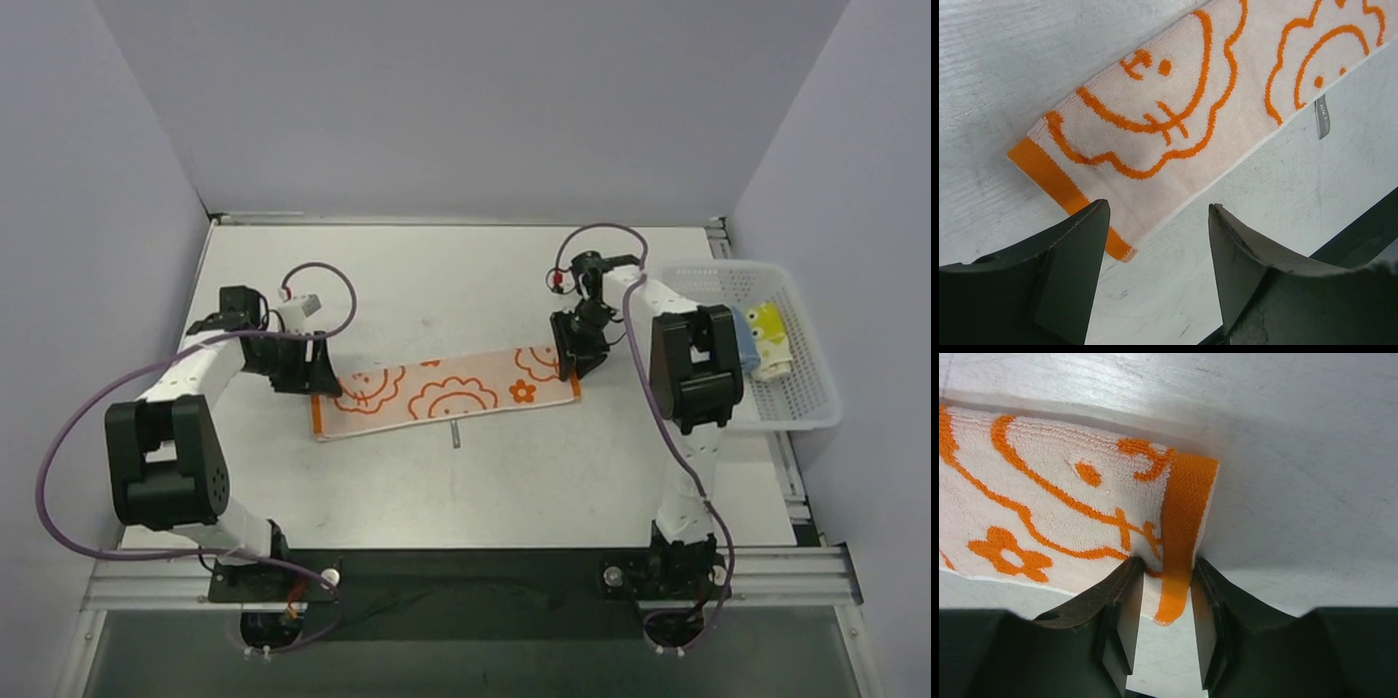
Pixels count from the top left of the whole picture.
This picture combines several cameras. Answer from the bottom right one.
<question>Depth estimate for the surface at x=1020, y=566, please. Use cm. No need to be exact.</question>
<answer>16 cm.</answer>
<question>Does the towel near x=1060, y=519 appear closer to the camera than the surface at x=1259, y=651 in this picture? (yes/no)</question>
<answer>No.</answer>
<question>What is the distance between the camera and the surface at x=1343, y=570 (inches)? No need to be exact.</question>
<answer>5 in.</answer>
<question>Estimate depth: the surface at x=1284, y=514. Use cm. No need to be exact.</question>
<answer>12 cm.</answer>
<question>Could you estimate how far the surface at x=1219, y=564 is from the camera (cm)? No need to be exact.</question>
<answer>15 cm.</answer>
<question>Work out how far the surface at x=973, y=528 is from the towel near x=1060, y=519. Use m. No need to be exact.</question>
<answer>0.06 m.</answer>
